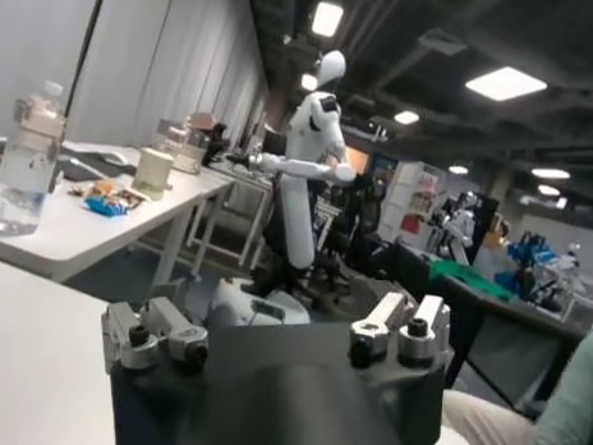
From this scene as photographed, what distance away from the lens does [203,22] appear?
475.0 cm

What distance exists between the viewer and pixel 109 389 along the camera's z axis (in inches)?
14.67

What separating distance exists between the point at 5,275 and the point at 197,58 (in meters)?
5.044

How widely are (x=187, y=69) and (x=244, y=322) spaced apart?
3713 mm

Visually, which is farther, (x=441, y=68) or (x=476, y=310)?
(x=441, y=68)

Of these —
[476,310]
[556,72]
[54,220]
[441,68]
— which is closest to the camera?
[54,220]

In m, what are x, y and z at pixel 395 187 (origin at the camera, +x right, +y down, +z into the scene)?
(1.152, -0.410, 5.000)

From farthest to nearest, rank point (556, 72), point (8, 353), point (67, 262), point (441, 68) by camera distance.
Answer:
point (441, 68) → point (556, 72) → point (67, 262) → point (8, 353)

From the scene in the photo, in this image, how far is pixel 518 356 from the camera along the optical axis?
2.273m

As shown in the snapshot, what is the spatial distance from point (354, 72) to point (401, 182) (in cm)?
319.1

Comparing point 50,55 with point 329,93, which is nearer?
point 329,93

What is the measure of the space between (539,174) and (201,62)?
5.707 meters

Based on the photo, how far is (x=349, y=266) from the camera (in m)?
3.738

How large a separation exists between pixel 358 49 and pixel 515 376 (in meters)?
5.699

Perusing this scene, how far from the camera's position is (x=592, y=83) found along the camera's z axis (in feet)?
16.597

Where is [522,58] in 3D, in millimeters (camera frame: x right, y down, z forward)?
(2773, -2021, 5296)

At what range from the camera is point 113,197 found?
0.984 meters

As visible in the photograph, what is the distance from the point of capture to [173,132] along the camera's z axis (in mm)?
2086

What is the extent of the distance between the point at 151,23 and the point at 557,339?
11.944ft

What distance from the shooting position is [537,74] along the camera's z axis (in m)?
5.205

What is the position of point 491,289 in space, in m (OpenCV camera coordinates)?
(1.064, 0.367, 2.351)

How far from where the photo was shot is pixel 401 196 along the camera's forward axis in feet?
16.140

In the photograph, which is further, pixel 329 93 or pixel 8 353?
pixel 329 93
